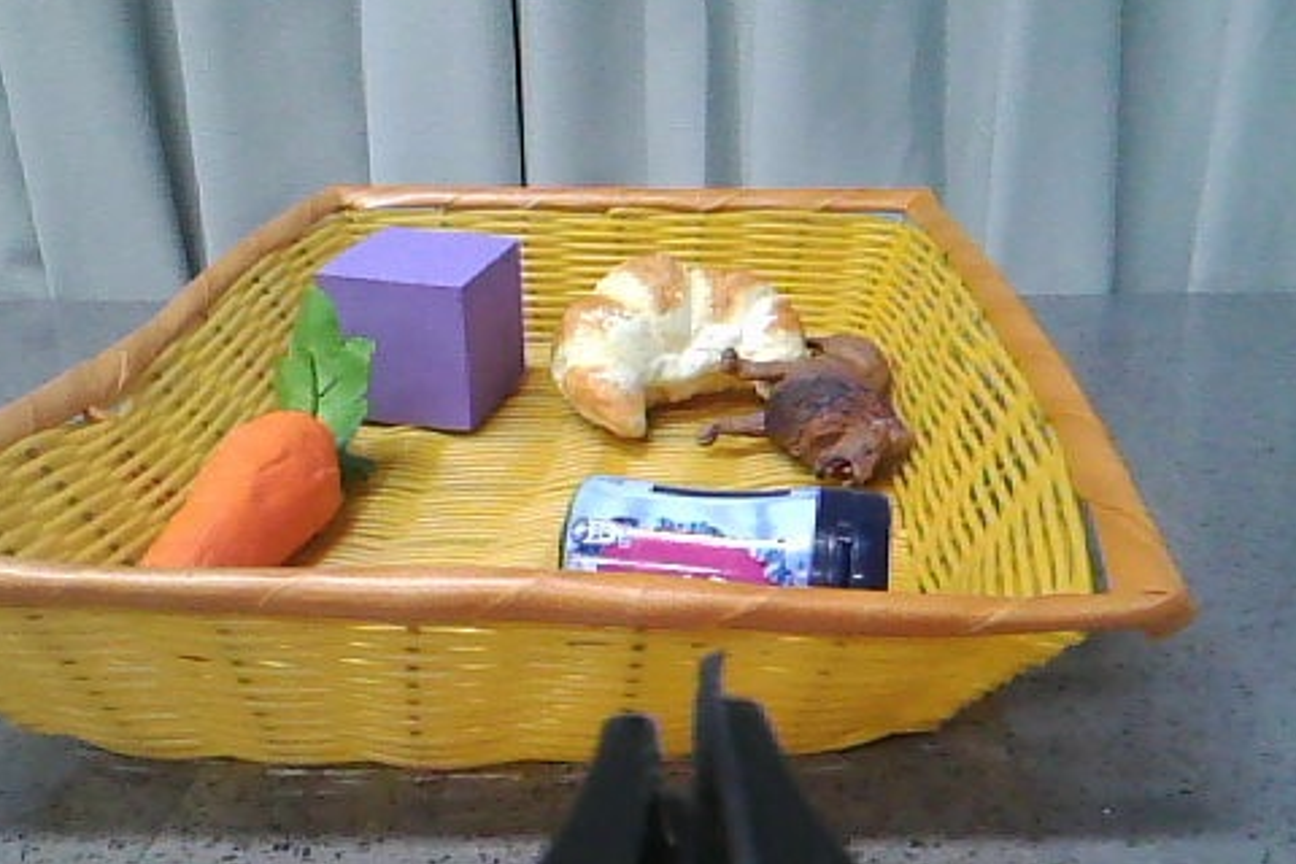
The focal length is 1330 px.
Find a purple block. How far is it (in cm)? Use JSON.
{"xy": [433, 292], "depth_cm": 48.3}
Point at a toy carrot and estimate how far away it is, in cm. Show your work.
Position in the image: (271, 481)
Edges: (234, 429), (342, 496)
Size in the image = √((342 - 234)² + (496 - 429)²) = 127 px
Physical size ≈ 3.9 cm
Depth = focal length · physical size / size in the image = 1330 · 3.9 / 127 = 40.8 cm
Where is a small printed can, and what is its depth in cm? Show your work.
Position in the image: (805, 535)
Edges: (566, 524), (889, 540)
Size in the image = √((889 - 566)² + (540 - 524)²) = 323 px
Physical size ≈ 7.7 cm
Depth = focal length · physical size / size in the image = 1330 · 7.7 / 323 = 31.7 cm
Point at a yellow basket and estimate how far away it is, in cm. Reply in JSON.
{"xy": [427, 641], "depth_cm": 26.5}
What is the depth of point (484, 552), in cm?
41.7
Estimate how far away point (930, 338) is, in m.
0.49
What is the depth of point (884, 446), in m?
0.45
